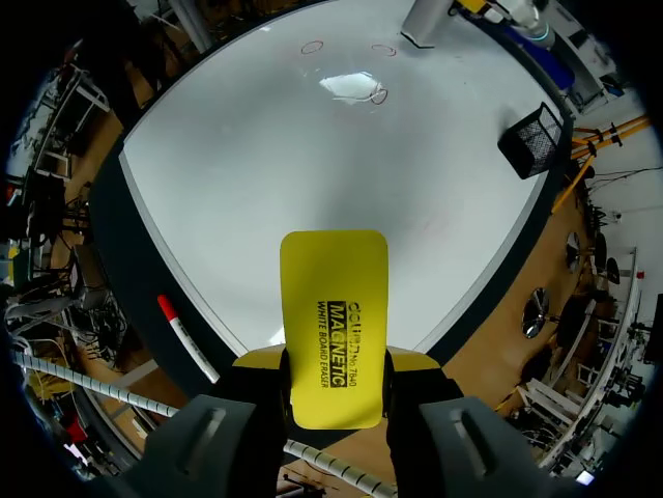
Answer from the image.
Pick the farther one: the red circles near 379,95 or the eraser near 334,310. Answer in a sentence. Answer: From the camera's viewpoint, the farther of the red circles near 379,95 and the eraser near 334,310 is the red circles.
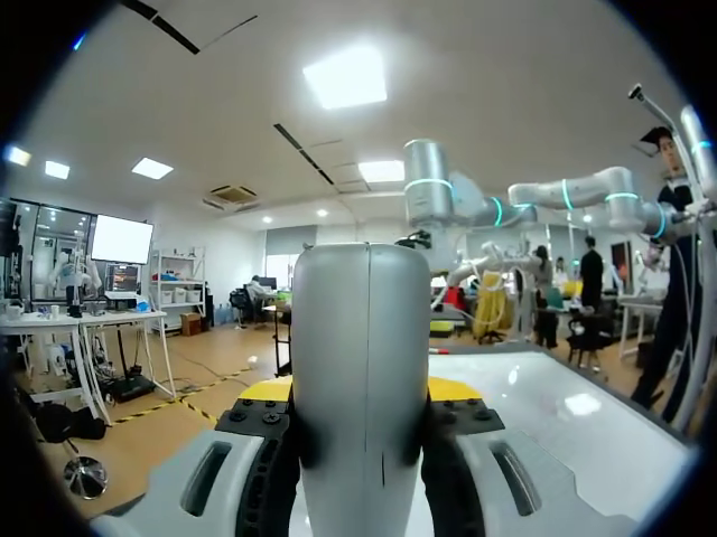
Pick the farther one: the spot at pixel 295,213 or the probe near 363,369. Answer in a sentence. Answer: From the camera's viewpoint, the farther of the spot at pixel 295,213 and the probe near 363,369 is the spot at pixel 295,213.
